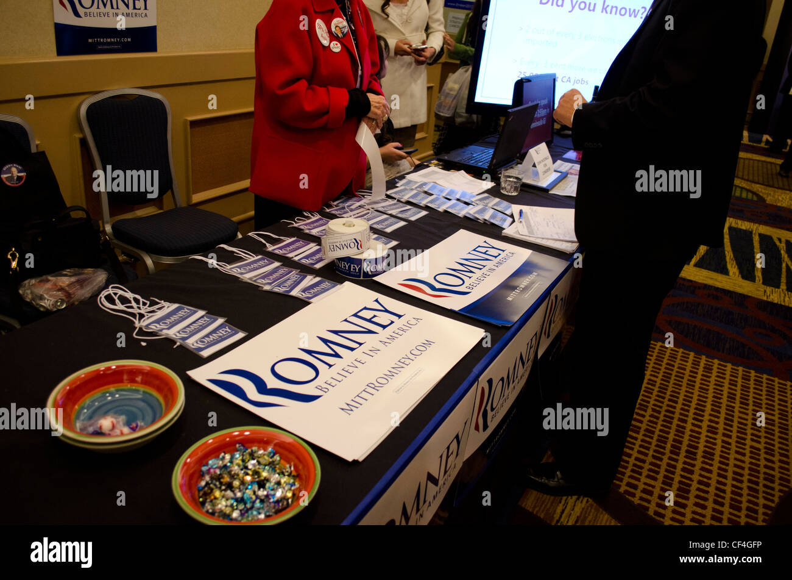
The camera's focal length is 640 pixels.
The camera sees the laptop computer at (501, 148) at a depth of 6.9 feet.
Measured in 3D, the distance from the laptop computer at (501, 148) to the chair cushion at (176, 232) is 3.6 feet.
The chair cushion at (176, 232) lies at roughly 7.0 feet from the camera.
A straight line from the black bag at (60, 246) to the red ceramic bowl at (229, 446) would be 3.8 feet long.
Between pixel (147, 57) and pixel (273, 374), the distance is 5.6 feet.
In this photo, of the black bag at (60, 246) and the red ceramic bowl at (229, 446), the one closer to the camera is the red ceramic bowl.
